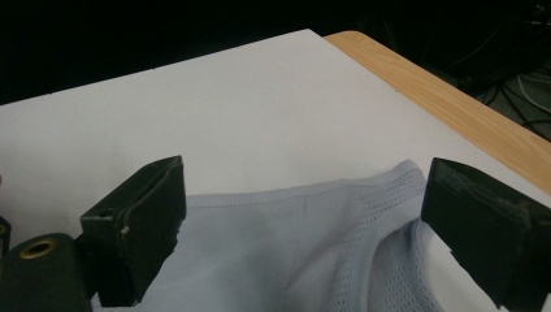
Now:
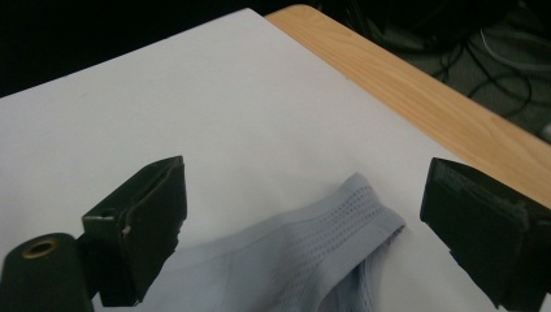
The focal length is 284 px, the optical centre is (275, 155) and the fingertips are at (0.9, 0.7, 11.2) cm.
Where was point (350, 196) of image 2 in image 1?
[403, 174]
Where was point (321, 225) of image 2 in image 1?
[377, 191]
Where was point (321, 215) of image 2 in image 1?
[378, 185]
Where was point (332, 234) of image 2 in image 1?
[388, 198]
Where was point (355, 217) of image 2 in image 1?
[408, 189]
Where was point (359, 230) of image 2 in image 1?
[412, 199]
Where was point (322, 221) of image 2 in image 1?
[378, 189]
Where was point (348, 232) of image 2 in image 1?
[402, 198]
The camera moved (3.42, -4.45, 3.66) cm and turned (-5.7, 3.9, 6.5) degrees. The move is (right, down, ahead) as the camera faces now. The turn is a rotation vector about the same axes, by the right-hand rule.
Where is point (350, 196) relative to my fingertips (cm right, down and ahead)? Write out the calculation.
Same point in image 1: (403, 174)
Lens distortion: small
Without the rotation = (403, 174) rotated by (5.7, -3.9, -6.5) degrees = (380, 132)
Disparity in y = 132 − 196 = -64 px
Pixels from centre = 132 − 155 = -23 px
Depth = (focal length × move down − pixels from centre × move ahead) / disparity = (284 × (-4.45) − (-23) × 3.66) / (-64) = (-1263.8 − (-84.18)) / (-64) = -1179.62 / (-64) = 18.4 cm
Right of the camera = (x − centre x) × depth / focal length = (350 − 275) × 18.4 / 284 = 4.9 cm
Down from the camera = (y − centre y) × depth / focal length = (196 − 155) × 18.4 / 284 = 2.7 cm
From the fingertips = (right, down, depth) − fingertips = (4.9, 2.7, 18.4) − (0.9, 0.7, 11.2) = (4.0, 2.0, 7.2) cm
Between the fingers? no
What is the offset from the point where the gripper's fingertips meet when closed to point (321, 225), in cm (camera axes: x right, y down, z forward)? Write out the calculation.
Same point in image 1: (377, 191)
Lens distortion: small
Without the rotation = (377, 191) rotated by (5.7, -3.9, -6.5) degrees = (357, 152)
Disparity in y = 152 − 225 = -73 px
Pixels from centre = 152 − 155 = -3 px
Depth = (focal length × move down − pixels from centre × move ahead) / disparity = (284 × (-4.45) − (-3) × 3.66) / (-73) = (-1263.8 − (-10.98)) / (-73) = -1252.82 / (-73) = 17.2 cm
Right of the camera = (x − centre x) × depth / focal length = (321 − 275) × 17.2 / 284 = 2.8 cm
Down from the camera = (y − centre y) × depth / focal length = (225 − 155) × 17.2 / 284 = 4.2 cm
From the fingertips = (right, down, depth) − fingertips = (2.8, 4.2, 17.2) − (0.9, 0.7, 11.2) = (1.9, 3.5, 6.0) cm
Between the fingers? no
